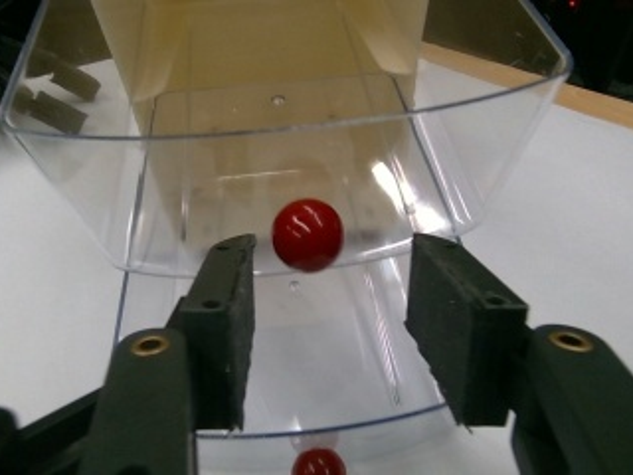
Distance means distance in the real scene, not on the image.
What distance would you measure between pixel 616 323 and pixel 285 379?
0.162 m

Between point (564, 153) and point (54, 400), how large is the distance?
361mm

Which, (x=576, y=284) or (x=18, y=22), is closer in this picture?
(x=576, y=284)

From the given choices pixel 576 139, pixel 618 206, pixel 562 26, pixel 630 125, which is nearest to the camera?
pixel 618 206

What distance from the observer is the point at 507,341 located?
0.074 meters

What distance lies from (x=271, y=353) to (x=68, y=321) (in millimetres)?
111

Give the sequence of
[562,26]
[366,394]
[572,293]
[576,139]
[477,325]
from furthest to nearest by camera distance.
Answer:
[562,26], [576,139], [572,293], [366,394], [477,325]

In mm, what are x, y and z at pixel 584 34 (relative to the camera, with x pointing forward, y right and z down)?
(1760, 1070, -812)

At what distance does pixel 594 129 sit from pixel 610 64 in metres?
1.474

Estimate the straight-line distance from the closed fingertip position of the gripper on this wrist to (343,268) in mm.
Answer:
133

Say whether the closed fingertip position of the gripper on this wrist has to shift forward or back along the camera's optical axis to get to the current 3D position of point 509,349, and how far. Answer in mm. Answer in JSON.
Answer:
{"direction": "back", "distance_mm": 38}

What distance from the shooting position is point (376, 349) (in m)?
0.205

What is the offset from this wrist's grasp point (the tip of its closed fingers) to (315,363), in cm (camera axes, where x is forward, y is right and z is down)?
(8.8, -0.4, 5.2)

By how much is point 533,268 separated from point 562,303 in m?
0.026

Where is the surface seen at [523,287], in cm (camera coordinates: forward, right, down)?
(23.2, 10.9, 2.7)

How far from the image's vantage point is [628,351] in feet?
0.666

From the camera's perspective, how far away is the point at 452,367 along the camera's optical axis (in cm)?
8.1

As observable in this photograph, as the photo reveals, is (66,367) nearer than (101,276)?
Yes

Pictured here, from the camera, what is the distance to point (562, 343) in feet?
0.229

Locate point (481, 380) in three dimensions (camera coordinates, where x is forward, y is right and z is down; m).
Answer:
(0.076, 0.029, 0.025)

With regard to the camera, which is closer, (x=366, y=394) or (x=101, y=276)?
(x=366, y=394)

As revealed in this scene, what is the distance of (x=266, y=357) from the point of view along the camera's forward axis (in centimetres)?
20.3

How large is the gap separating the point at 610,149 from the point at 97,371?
1.224 feet

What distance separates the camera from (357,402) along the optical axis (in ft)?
0.609

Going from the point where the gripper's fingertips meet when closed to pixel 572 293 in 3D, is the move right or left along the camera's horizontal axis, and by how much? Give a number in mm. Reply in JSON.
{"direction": "right", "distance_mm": 129}

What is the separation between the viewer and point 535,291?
230mm

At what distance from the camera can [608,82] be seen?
4.968ft
